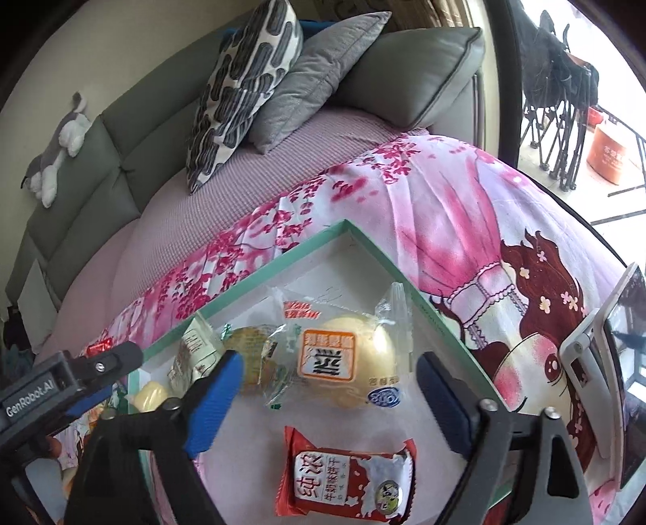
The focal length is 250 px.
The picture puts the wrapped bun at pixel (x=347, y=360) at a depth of 4.8 inches.
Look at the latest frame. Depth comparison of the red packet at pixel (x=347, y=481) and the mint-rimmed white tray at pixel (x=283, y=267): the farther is the mint-rimmed white tray.
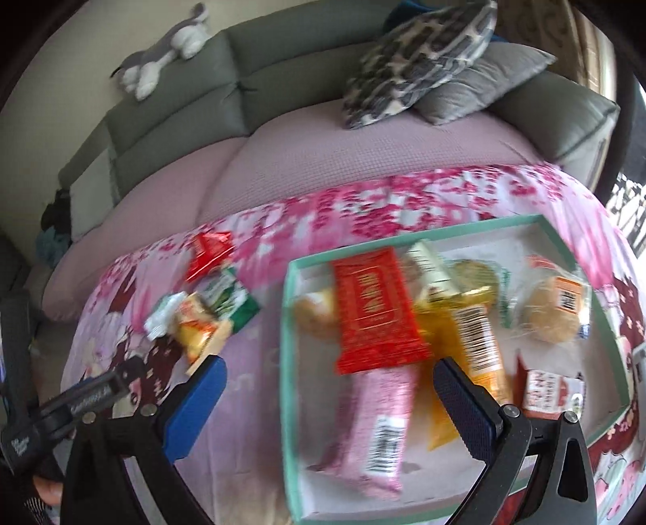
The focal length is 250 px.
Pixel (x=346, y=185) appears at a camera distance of 13.6 inches.
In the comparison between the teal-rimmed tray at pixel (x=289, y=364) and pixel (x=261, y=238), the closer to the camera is the teal-rimmed tray at pixel (x=289, y=364).
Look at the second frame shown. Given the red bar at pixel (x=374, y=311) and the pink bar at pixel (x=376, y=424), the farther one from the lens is the red bar.
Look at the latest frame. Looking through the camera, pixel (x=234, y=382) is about 8.3 inches away.
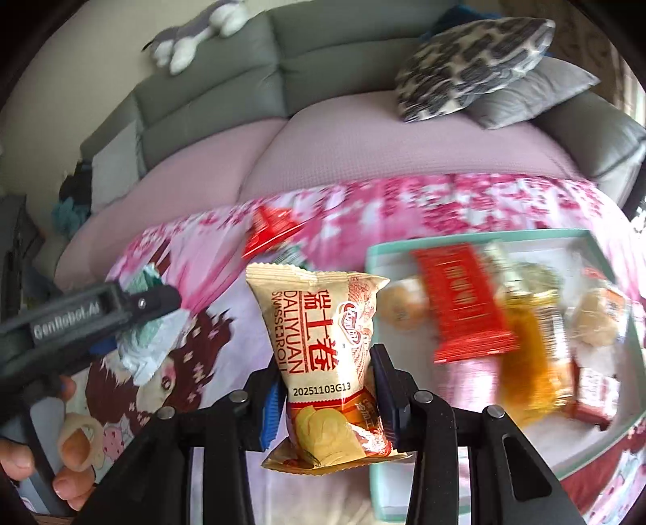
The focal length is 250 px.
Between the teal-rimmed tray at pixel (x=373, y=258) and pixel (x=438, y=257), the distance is 2.4 inches.
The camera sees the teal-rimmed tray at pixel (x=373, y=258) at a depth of 8.9 inches.
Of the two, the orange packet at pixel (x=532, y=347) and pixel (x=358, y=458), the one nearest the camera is pixel (x=358, y=458).
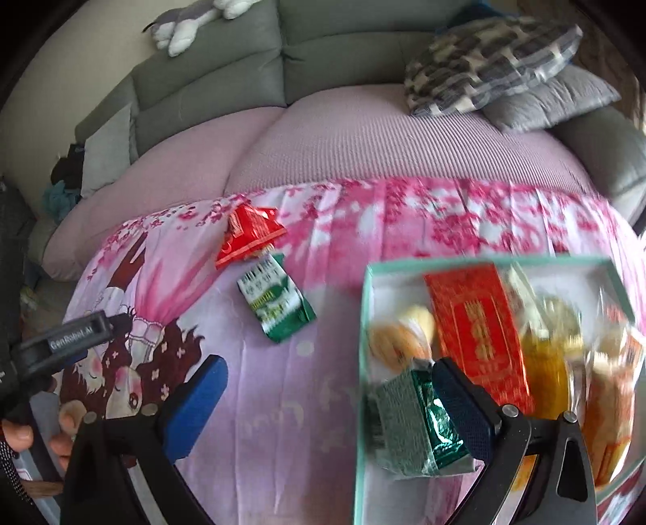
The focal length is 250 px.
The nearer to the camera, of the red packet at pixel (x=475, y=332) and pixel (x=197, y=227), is the red packet at pixel (x=475, y=332).
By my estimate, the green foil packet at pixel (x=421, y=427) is 3.9 inches from the camera.
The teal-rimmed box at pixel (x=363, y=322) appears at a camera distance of 6.4 inches.
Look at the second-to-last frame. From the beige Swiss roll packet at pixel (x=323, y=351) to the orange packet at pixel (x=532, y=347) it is 5.9 inches.
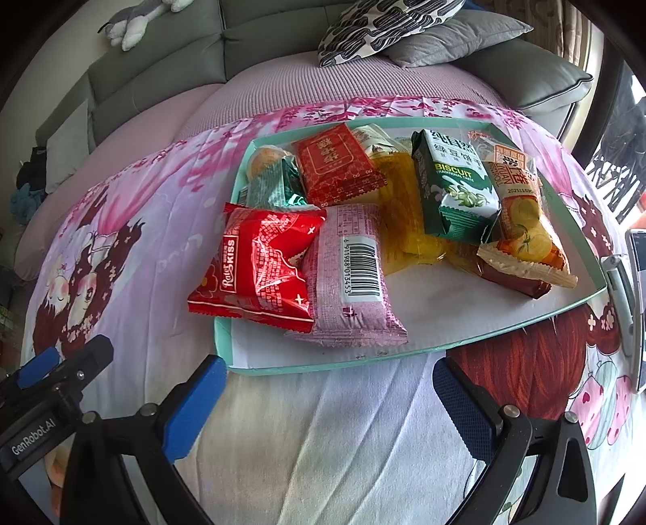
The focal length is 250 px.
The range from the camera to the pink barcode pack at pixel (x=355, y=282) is 4.9 inches.
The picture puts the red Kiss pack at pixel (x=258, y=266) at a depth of 4.5 inches.
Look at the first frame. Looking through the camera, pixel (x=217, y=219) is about 13.9 inches away.
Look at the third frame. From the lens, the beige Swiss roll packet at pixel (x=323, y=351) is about 3.6 inches away.
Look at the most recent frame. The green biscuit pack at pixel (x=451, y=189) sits 3.9 inches from the camera.
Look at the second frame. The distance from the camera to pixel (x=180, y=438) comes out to 2.5 inches.
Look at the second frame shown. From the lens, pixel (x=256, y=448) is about 6.7 inches away.
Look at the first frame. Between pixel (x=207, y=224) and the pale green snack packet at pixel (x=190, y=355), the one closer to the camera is the pale green snack packet at pixel (x=190, y=355).
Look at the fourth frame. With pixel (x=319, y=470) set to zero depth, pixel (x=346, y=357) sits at 1.7 inches.
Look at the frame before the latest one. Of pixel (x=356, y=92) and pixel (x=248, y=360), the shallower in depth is pixel (x=248, y=360).
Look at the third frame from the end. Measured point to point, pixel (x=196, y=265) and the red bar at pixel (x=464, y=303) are 13.1 inches apart.
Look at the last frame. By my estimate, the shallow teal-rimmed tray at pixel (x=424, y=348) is 5.4 inches from the camera.
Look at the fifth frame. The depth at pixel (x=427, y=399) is 4.9 inches.
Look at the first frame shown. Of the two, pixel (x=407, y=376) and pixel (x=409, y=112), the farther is pixel (x=409, y=112).
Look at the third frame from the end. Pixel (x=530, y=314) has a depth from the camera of 5.3 inches.
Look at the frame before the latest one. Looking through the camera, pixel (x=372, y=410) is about 5.4 inches away.
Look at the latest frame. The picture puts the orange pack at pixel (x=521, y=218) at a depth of 3.9 inches.
